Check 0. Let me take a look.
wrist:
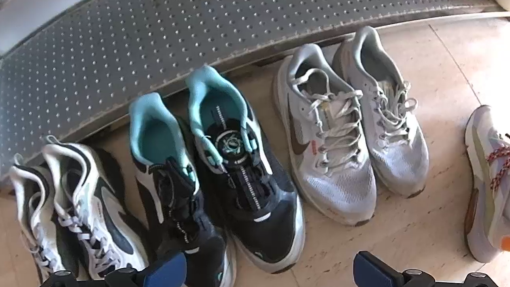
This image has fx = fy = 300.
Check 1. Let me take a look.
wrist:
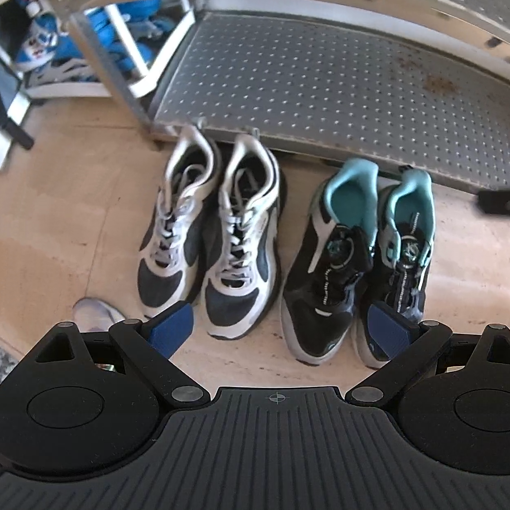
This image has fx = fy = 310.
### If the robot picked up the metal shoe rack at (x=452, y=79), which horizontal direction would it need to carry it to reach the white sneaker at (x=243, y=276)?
Left

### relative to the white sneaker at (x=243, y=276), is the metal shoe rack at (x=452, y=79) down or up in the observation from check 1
Up

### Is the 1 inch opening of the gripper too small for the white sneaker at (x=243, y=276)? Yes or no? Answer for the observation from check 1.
Yes

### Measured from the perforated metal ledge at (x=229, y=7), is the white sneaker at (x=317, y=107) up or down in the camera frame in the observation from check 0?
Down

